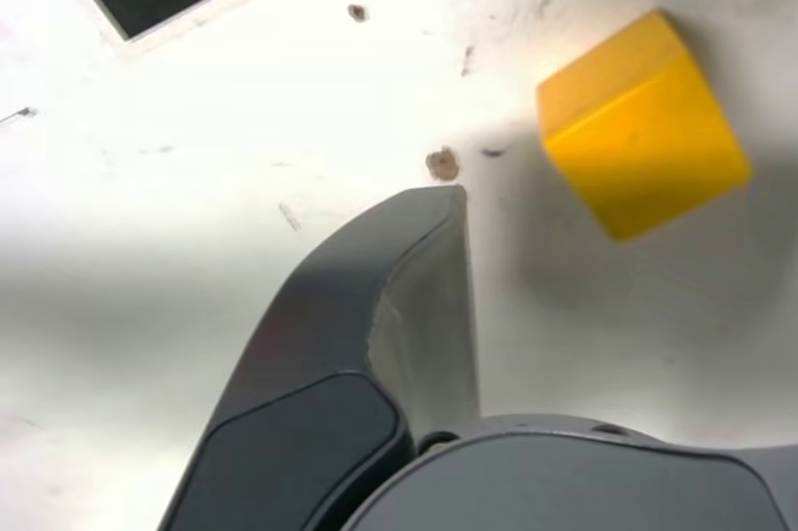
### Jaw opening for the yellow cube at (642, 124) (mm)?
approximately 40 millimeters

